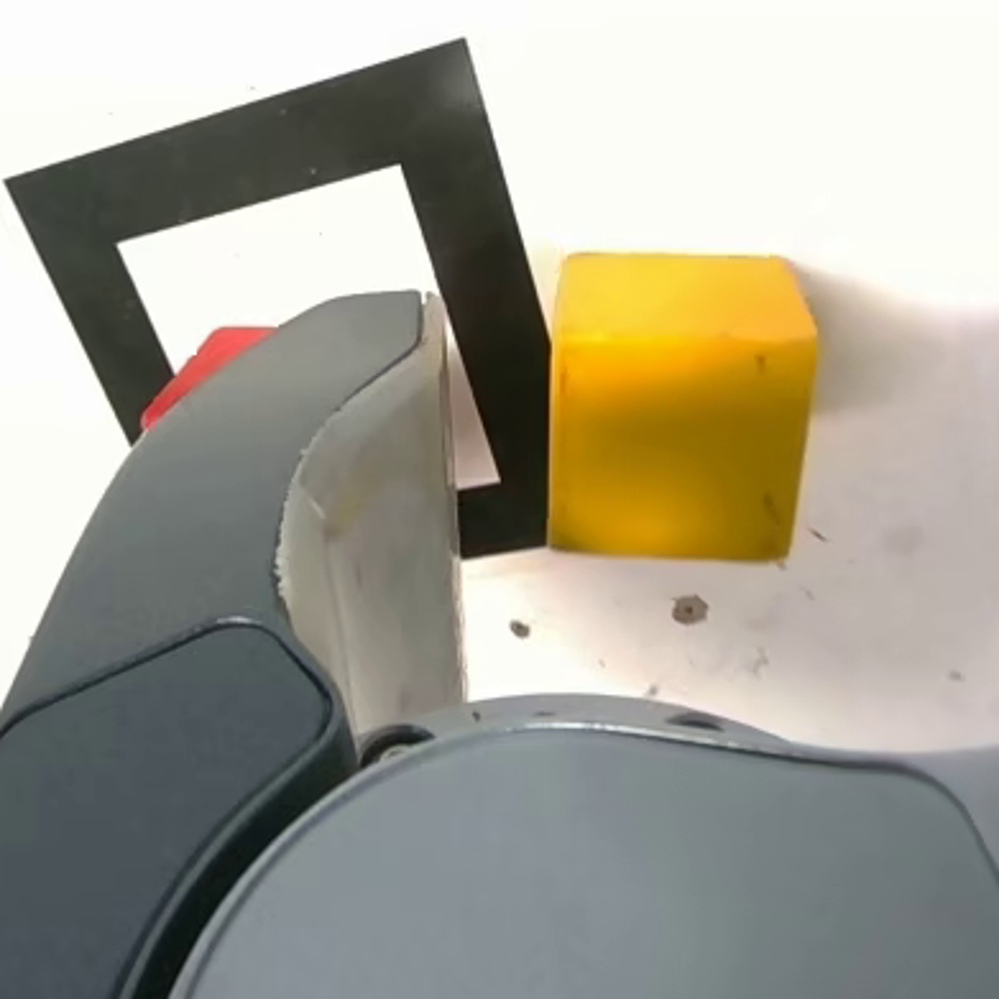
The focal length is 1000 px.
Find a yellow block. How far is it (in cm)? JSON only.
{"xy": [683, 371], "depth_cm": 15.1}
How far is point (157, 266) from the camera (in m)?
0.202
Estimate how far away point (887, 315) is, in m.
0.183
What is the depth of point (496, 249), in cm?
18.9
